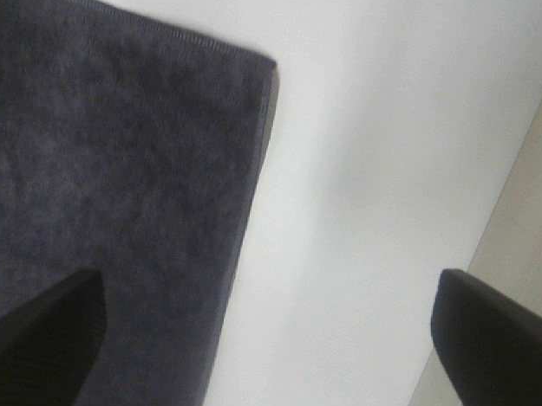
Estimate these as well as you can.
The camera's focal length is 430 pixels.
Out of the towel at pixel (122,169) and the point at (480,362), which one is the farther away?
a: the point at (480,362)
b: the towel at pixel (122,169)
b
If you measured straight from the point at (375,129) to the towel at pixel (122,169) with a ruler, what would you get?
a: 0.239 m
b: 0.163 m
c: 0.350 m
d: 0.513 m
b
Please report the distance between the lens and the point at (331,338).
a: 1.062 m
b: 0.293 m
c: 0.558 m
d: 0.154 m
b
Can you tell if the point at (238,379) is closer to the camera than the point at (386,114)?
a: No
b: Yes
a
